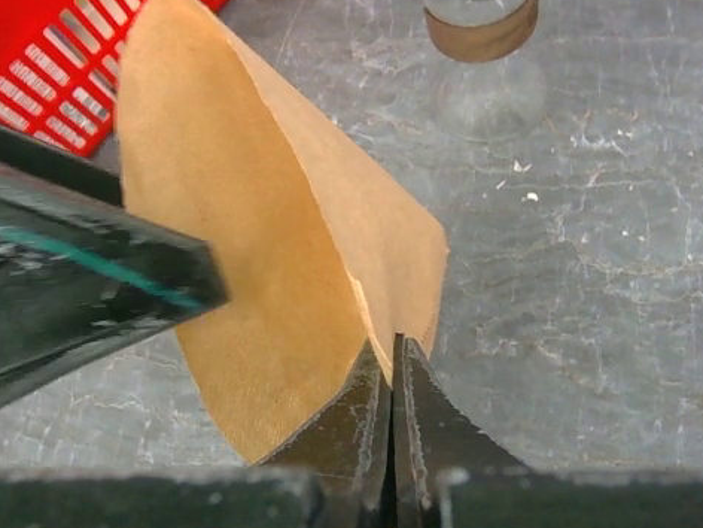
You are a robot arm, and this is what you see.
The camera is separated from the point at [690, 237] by 38 centimetres.
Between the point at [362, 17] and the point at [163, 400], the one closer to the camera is the point at [163, 400].
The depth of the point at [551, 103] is 45 centimetres.
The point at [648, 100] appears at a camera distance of 43 centimetres.
